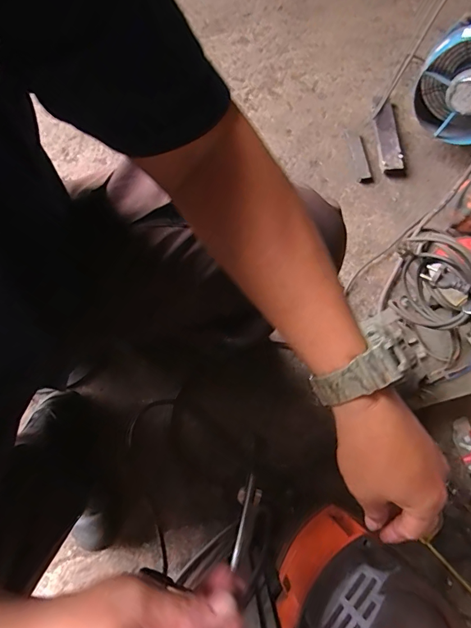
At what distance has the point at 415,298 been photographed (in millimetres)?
659

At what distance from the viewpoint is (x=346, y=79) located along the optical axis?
932 millimetres

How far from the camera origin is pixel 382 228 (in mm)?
874

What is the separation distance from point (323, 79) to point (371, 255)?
0.440m

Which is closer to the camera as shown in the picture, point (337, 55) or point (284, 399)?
point (284, 399)

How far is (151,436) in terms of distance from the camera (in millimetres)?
789

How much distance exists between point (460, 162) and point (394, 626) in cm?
92.4

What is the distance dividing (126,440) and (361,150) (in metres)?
0.789

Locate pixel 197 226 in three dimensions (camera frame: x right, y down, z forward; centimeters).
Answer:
(-3.1, -7.0, 32.3)

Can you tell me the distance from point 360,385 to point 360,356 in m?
0.020

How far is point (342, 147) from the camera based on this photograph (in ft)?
2.914

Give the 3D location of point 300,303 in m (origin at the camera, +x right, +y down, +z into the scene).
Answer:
(0.048, -0.008, 0.297)

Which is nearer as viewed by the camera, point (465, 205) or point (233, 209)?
point (233, 209)

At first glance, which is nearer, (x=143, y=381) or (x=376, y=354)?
(x=376, y=354)

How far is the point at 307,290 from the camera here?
0.294 meters

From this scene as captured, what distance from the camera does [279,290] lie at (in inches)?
11.80

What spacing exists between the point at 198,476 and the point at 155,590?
0.530m

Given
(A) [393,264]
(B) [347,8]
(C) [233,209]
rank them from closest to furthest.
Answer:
(C) [233,209], (A) [393,264], (B) [347,8]

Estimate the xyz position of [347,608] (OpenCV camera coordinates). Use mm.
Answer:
(89, 234, 323)

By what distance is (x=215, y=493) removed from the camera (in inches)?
30.16

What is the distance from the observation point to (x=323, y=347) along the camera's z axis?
29.8 centimetres

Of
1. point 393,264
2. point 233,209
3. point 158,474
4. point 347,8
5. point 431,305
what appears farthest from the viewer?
point 347,8

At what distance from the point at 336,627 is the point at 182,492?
48.4 centimetres
